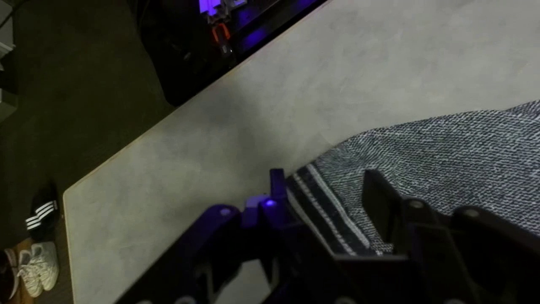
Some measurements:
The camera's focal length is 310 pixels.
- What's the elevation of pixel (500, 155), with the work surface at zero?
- about 16 mm
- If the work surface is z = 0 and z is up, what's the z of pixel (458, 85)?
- about 0 mm
